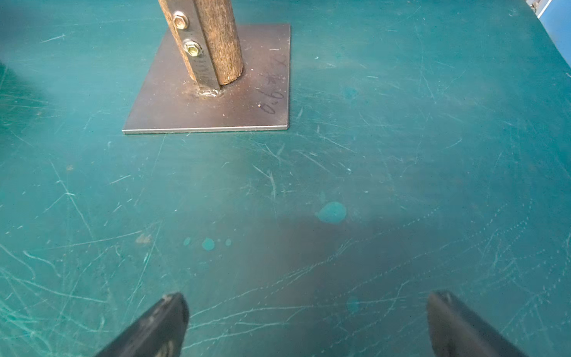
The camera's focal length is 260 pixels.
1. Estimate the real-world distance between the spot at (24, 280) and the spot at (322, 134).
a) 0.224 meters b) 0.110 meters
a
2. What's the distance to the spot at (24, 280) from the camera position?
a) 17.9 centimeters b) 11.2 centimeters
a
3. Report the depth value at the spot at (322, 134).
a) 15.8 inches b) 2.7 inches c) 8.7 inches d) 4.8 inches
c
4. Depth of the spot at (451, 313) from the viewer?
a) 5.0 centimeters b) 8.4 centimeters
b
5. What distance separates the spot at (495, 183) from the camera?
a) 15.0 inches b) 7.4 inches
b
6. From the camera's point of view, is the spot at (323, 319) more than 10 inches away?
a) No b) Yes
a
